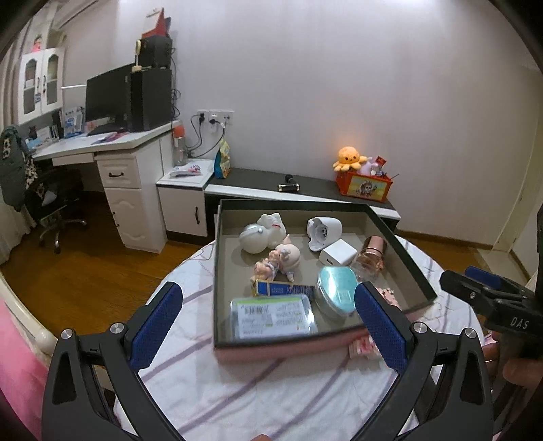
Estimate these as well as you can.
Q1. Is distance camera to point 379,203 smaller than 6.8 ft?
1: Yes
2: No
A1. 1: Yes

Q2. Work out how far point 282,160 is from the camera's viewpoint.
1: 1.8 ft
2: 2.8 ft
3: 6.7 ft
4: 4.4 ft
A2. 4: 4.4 ft

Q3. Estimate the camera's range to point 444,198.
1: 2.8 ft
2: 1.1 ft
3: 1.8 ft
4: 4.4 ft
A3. 4: 4.4 ft

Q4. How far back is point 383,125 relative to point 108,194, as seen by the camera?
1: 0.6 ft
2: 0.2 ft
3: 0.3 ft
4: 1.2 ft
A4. 1: 0.6 ft

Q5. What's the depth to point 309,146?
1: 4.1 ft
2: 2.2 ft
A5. 1: 4.1 ft

